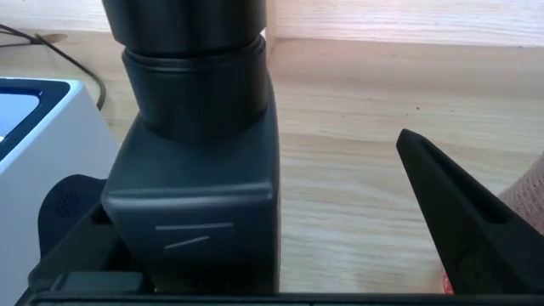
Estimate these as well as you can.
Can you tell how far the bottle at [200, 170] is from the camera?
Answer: Roughly 5.3 centimetres
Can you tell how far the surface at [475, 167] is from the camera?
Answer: Roughly 20.5 centimetres
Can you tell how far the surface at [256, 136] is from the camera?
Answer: Roughly 6.1 centimetres
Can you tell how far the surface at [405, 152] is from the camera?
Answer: Roughly 11.3 centimetres
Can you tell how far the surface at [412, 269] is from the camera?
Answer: Roughly 14.4 centimetres
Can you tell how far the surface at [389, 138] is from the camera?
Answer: Roughly 22.9 centimetres
